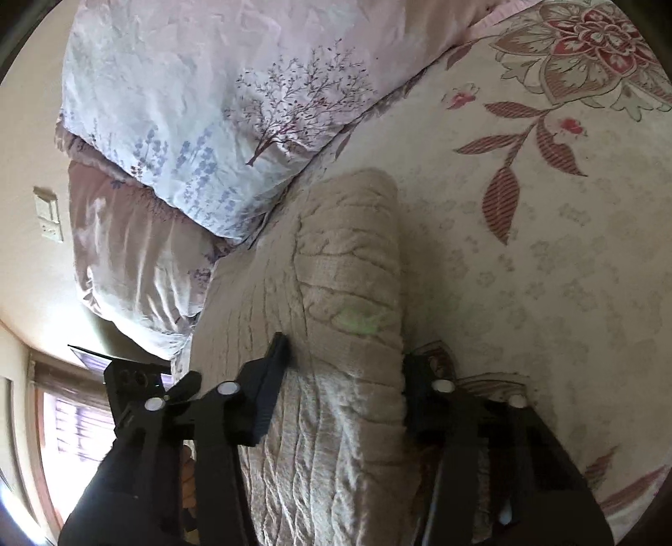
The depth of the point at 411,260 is 13.0 cm.
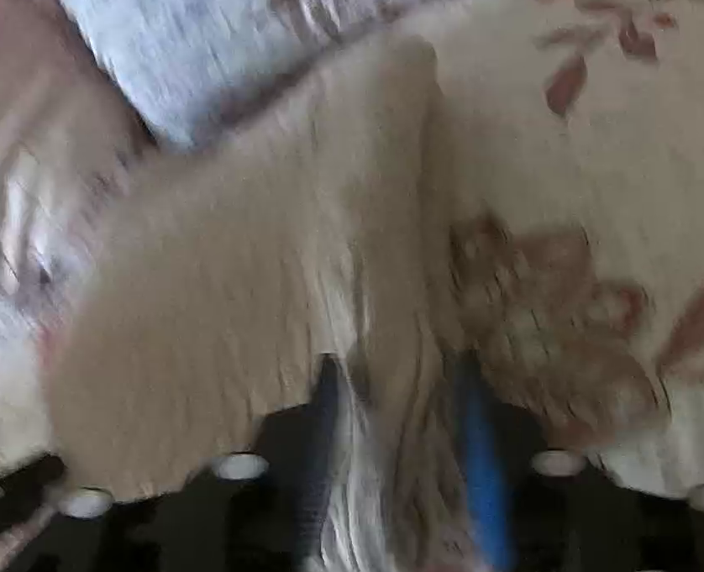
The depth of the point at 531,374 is 15.4 cm.
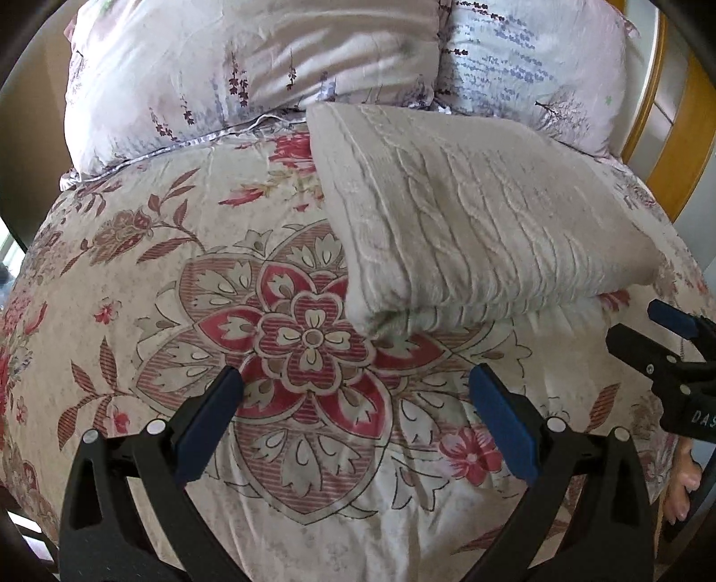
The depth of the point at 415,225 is 10.5 cm.
